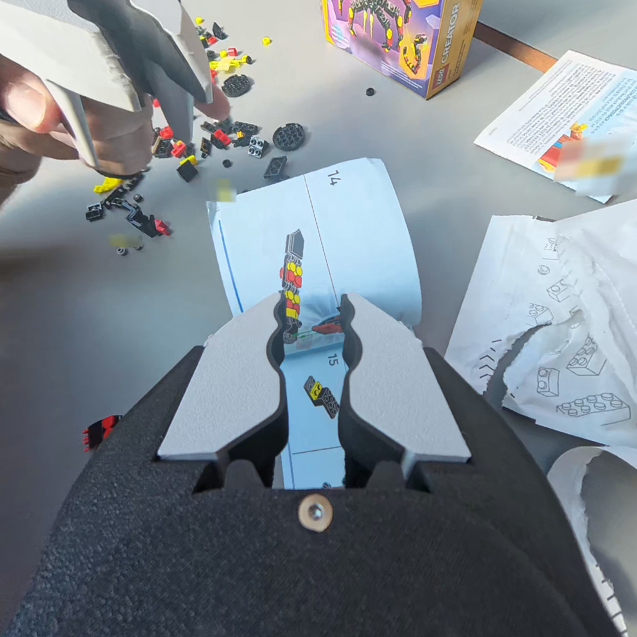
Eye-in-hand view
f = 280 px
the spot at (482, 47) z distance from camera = 27.6 cm
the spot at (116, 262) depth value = 26.4 cm
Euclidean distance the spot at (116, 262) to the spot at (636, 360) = 36.7 cm
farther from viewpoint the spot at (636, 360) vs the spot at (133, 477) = the spot at (636, 360)
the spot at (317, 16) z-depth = 33.9 cm
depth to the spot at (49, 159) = 32.9 cm
